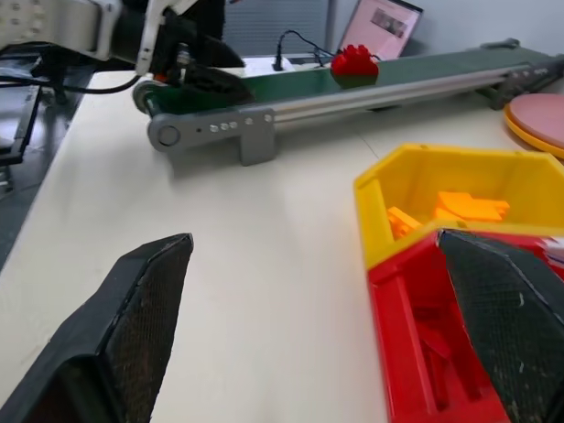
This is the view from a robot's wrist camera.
Quick one: depth of the red bin at <422, 358>?
about 200 millimeters

Of the spot at pixel <492, 199> and the spot at pixel <289, 380>, which is a longer way from the camera?
the spot at pixel <492, 199>

Tell me how far it is between the spot at pixel <352, 395> and the red bin at <422, 358>.
about 55 millimeters

Tell me the distance from the camera to the spot at pixel <119, 359>.
about 61 millimeters

Estimate the camera's range to the spot at pixel <352, 395>.
about 228 millimeters

how far away is the spot at pixel <538, 124> from the spot at pixel <492, 199>
about 243 millimeters

